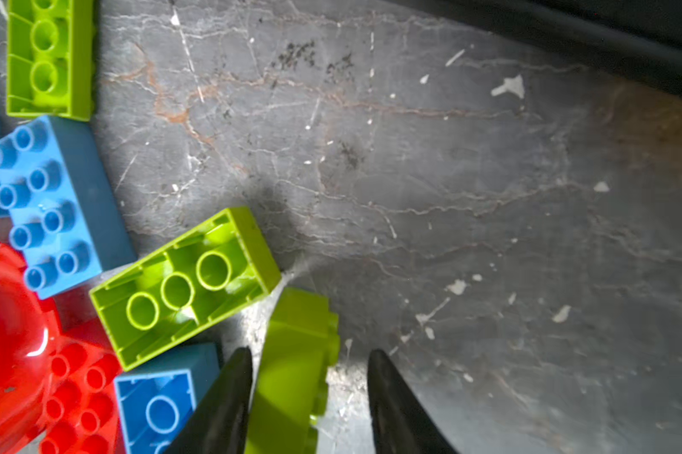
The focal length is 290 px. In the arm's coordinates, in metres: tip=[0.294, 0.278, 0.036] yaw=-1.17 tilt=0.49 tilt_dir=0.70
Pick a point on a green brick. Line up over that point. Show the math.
Green brick: pixel (295, 368)
Going straight down, the gripper lands at: (308, 361)
Offset right in the picture ≈ 0.000 m
Offset up in the picture ≈ 0.008 m, after correcting for the viewing angle (in raw pixels, the point is below the landing spot)
Picture right, in the arm's axes = (cos(yaw), sin(yaw)) = (cos(-1.17), sin(-1.17)) = (0.390, -0.921)
Picture up, in the arm's axes = (-sin(yaw), cos(yaw)) = (0.921, 0.390)
Move = offset right × picture right + offset up × picture up = 0.000 × (0.390, -0.921) + 0.008 × (0.921, 0.390) = (0.007, 0.003) m
Goal = tip + move = (0.294, 0.278) + (0.007, 0.003) = (0.301, 0.281) m
Length of the move = √(0.007² + 0.003²) = 0.008 m
Lined up before moving (within 0.02 m)? 0.008 < 0.02, so yes
